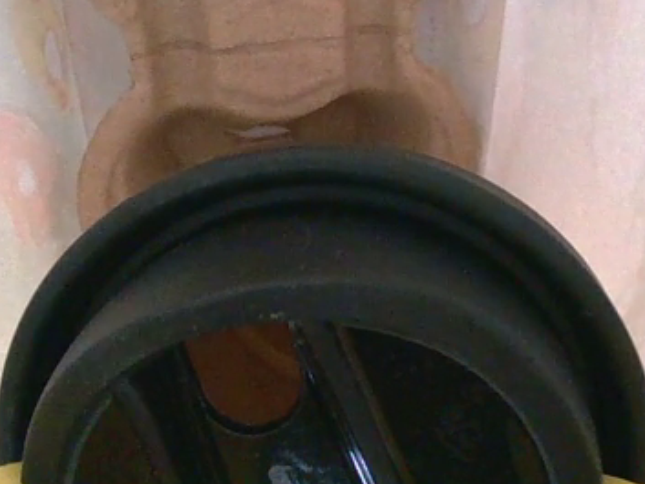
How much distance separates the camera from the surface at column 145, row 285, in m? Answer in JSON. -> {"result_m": 0.082}
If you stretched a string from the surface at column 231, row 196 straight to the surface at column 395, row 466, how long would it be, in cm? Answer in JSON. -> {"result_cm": 3.8}
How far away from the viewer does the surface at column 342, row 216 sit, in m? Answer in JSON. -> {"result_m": 0.087}
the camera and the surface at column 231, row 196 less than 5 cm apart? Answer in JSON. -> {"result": false}
